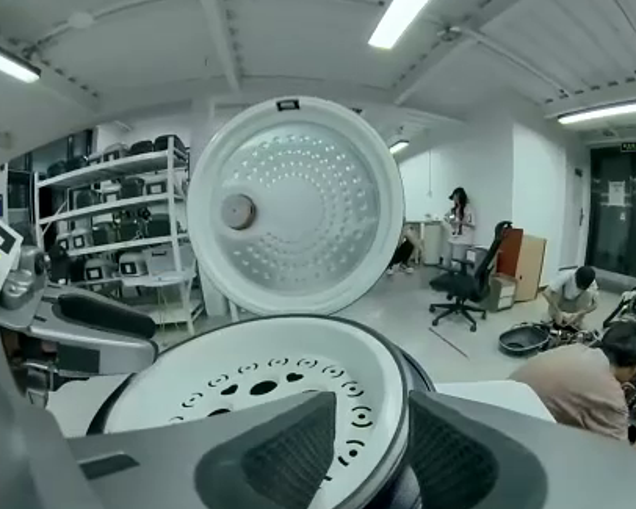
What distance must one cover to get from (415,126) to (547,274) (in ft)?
11.212

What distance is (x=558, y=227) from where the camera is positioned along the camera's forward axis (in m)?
2.423

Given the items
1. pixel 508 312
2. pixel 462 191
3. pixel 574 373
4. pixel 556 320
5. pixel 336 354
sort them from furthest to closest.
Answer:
pixel 462 191
pixel 508 312
pixel 556 320
pixel 574 373
pixel 336 354

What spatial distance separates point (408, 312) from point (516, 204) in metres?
1.964

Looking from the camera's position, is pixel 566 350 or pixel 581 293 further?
pixel 581 293

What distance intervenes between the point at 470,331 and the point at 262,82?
144.37 inches

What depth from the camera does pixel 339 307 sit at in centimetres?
27.9

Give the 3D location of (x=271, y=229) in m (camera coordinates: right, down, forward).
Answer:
(-0.058, -0.031, 0.299)

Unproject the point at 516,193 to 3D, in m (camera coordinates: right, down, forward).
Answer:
(2.408, -0.831, 2.263)

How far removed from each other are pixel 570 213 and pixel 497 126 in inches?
79.36

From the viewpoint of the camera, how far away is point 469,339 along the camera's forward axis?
5.732ft

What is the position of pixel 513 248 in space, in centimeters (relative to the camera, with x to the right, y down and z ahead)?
(232.0, -11.9, 223.9)

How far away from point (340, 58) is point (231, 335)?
303.9 centimetres

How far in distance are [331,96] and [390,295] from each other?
272.4 centimetres

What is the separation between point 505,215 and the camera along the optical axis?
2.400 meters

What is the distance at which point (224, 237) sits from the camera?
30.8 centimetres

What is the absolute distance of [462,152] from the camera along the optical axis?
3.052 meters

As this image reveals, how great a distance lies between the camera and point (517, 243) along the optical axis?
2185mm

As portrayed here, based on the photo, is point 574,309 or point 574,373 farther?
point 574,309

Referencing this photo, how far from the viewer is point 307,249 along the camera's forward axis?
29.5 cm

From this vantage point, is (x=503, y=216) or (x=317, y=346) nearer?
(x=317, y=346)

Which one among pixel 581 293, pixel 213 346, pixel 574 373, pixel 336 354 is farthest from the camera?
pixel 581 293

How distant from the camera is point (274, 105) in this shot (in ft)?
0.897
